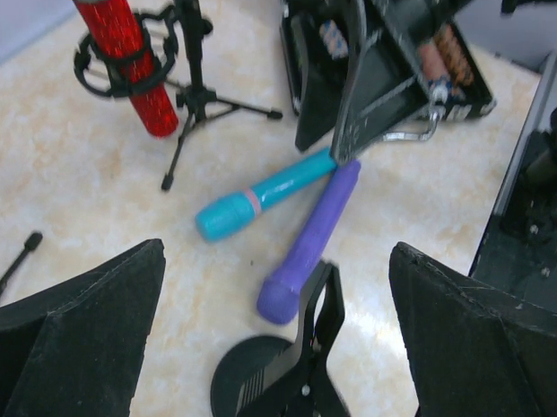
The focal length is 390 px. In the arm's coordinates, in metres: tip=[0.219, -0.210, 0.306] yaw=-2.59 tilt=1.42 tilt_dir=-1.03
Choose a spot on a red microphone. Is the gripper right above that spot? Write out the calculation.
Red microphone: pixel (117, 15)
Where the gripper would land: (258, 367)
Offset right in the picture ≈ -0.124 m
Offset up in the picture ≈ 0.229 m
Picture right, in the arm's axes = (cos(yaw), sin(yaw)) = (cos(-2.59), sin(-2.59)) = (-0.852, -0.524)
Picture up, in the arm's axes = (-sin(yaw), cos(yaw)) = (0.524, -0.852)
Move = offset right × picture right + offset up × picture up = -0.124 × (-0.852, -0.524) + 0.229 × (0.524, -0.852) = (0.226, -0.130) m
Target = tip + move = (0.219, -0.210) + (0.226, -0.130) = (0.445, -0.340) m
Distance to move = √(0.226² + (-0.130)²) = 0.261 m
Lined up (within 0.02 m)? 0.261 ≥ 0.02, so no
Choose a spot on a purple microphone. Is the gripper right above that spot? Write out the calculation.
Purple microphone: pixel (283, 282)
Where the gripper would land: (258, 367)
Offset right in the picture ≈ 0.023 m
Offset up in the picture ≈ 0.076 m
Picture right, in the arm's axes = (cos(yaw), sin(yaw)) = (cos(-2.59), sin(-2.59)) = (-0.852, -0.524)
Picture up, in the arm's axes = (-sin(yaw), cos(yaw)) = (0.524, -0.852)
Move = offset right × picture right + offset up × picture up = 0.023 × (-0.852, -0.524) + 0.076 × (0.524, -0.852) = (0.020, -0.077) m
Target = tip + move = (0.219, -0.210) + (0.020, -0.077) = (0.239, -0.287) m
Distance to move = √(0.020² + (-0.077)²) = 0.080 m
Lined up (within 0.02 m)? 0.080 ≥ 0.02, so no
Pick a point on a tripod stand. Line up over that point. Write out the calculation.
Tripod stand: pixel (195, 96)
Where the gripper would land: (258, 367)
Offset right in the picture ≈ -0.086 m
Offset up in the picture ≈ 0.299 m
Picture right, in the arm's axes = (cos(yaw), sin(yaw)) = (cos(-2.59), sin(-2.59)) = (-0.852, -0.524)
Picture up, in the arm's axes = (-sin(yaw), cos(yaw)) = (0.524, -0.852)
Move = offset right × picture right + offset up × picture up = -0.086 × (-0.852, -0.524) + 0.299 × (0.524, -0.852) = (0.230, -0.210) m
Target = tip + move = (0.219, -0.210) + (0.230, -0.210) = (0.449, -0.420) m
Distance to move = √(0.230² + (-0.210)²) = 0.311 m
Lined up already (within 0.02 m)? 0.311 ≥ 0.02, so no
